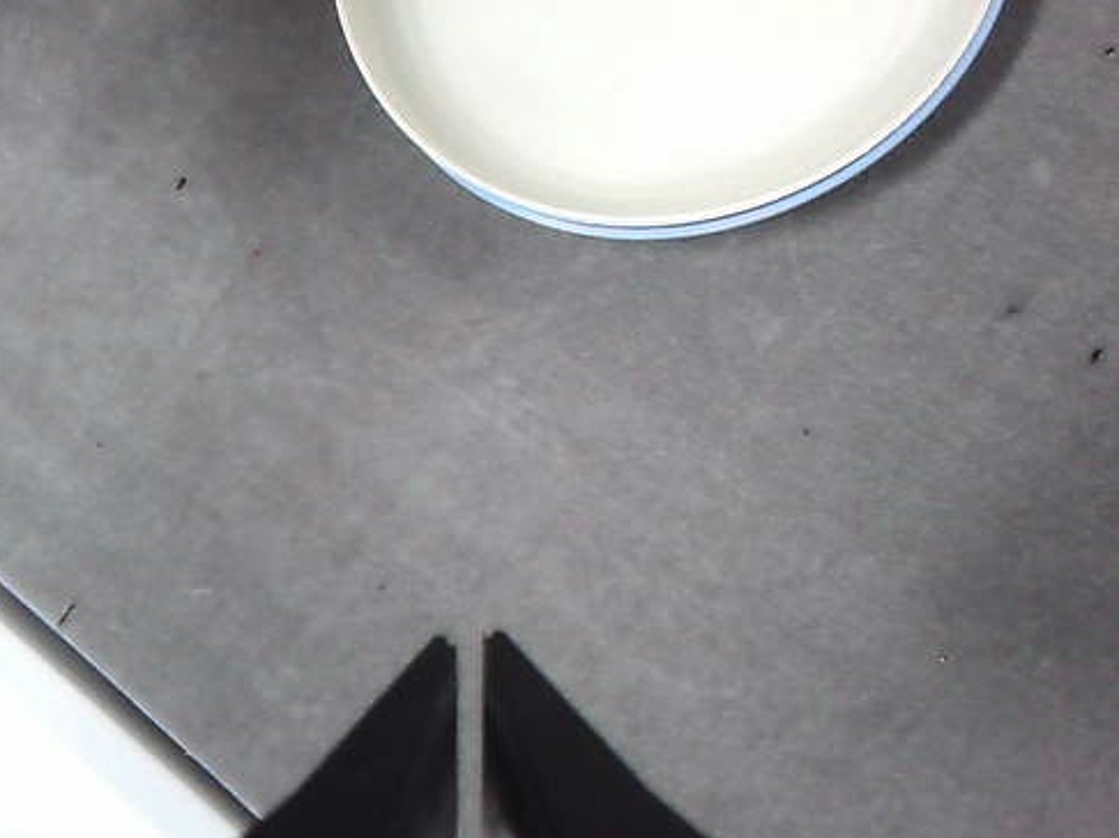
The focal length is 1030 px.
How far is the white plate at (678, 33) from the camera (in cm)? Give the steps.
True span ≈ 18.3 cm
Edges: (353, 56), (977, 56)
Apparent span = 977 − 353 = 624 px
Depth = focal length × true span / apparent span = 1030 × 18.3 / 624 = 30.2 cm
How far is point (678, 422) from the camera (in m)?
0.314
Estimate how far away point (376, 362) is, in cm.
34.6
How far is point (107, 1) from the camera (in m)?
0.404
